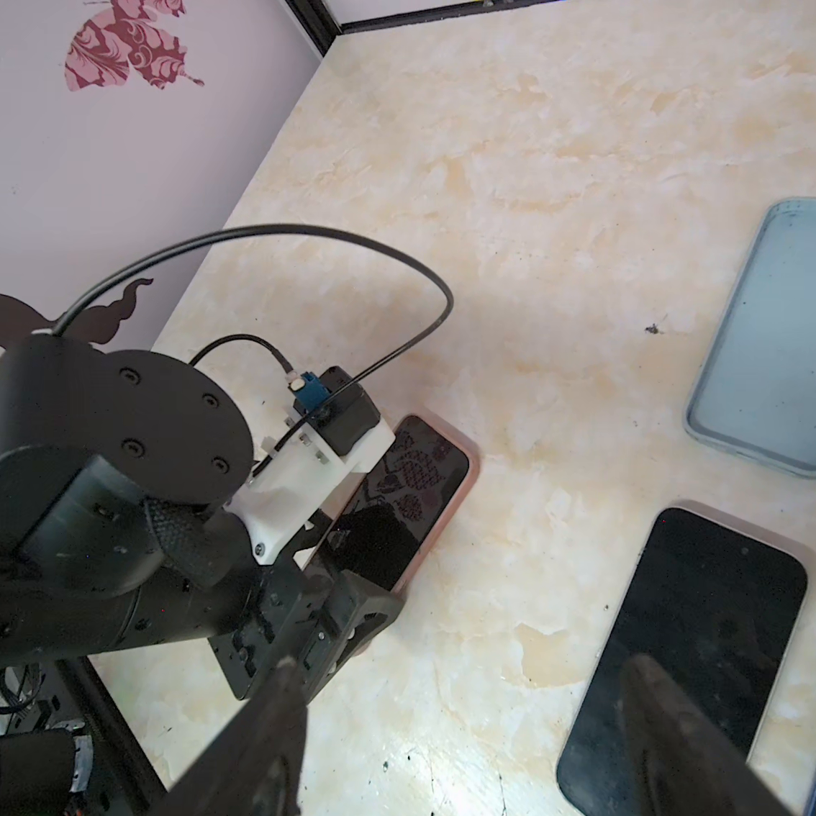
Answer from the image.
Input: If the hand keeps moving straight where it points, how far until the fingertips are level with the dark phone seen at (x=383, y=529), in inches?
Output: 7.8 inches more.
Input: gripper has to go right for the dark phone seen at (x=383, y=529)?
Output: No
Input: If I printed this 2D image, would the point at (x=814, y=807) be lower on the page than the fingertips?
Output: Yes.
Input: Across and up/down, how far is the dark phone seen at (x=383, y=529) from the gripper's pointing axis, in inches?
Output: The gripper should go 2.0 inches left and 5.1 inches down.
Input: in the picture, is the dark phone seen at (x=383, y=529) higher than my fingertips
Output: Yes.
